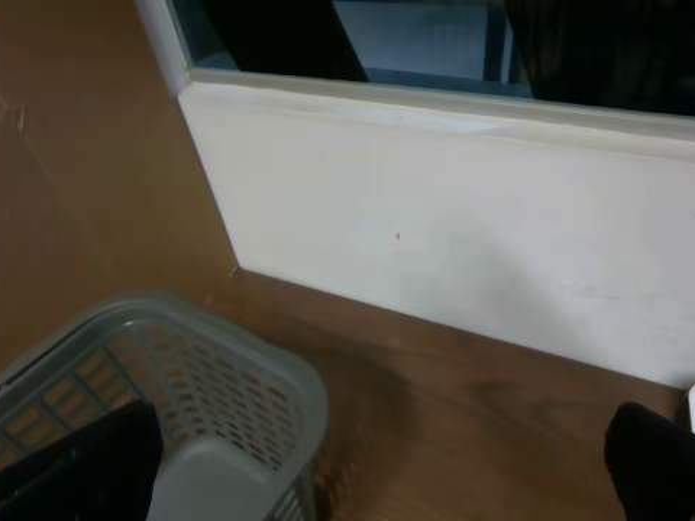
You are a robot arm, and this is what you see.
> Which has the larger distance to the camera, pixel x=57, y=22 or pixel x=650, y=49?
(A) pixel x=57, y=22 (B) pixel x=650, y=49
(A)
> Check whether the distance from the camera to pixel x=123, y=181 is below 1500 millimeters.
(A) Yes (B) No
(A)
> Estimate the distance that separates pixel x=623, y=423 and pixel x=62, y=275.
(A) 693 millimeters (B) 380 millimeters (C) 1261 millimeters
(A)
> quick q: pixel x=623, y=423 farther from cam than pixel x=19, y=143?
(A) Yes (B) No
(B)
> how far away is pixel x=62, y=275 from the camera in this shot
(A) 635 millimeters (B) 444 millimeters
(A)
> How much distance separates the camera from pixel x=552, y=94?
(A) 514 millimeters (B) 1105 millimeters
(A)
